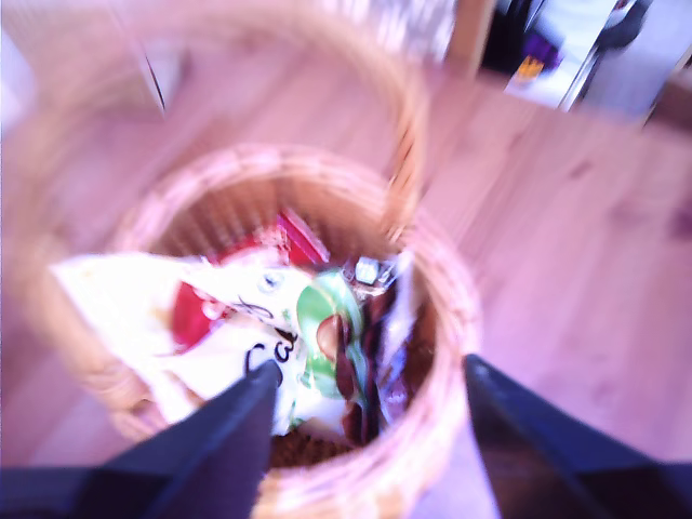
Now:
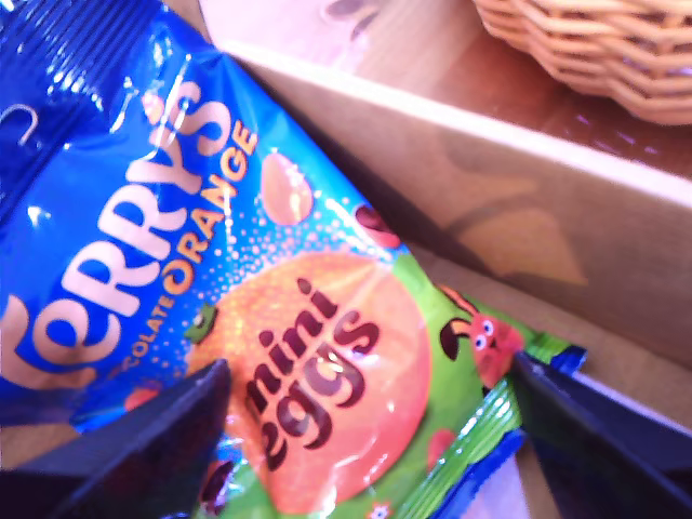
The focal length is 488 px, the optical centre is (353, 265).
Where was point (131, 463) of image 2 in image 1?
on the gripper
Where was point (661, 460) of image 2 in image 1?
on the gripper
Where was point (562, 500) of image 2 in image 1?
on the gripper
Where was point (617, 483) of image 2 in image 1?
on the gripper
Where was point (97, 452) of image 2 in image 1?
on the gripper
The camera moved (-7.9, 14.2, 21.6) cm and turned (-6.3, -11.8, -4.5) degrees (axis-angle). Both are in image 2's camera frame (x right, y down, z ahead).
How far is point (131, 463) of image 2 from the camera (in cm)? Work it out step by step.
Same point in image 1: it moves with the camera, so can't triangulate
Estimated depth ≈ 8.8 cm
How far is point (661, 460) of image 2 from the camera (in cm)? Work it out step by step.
Same point in image 1: it moves with the camera, so can't triangulate
Estimated depth ≈ 7.9 cm
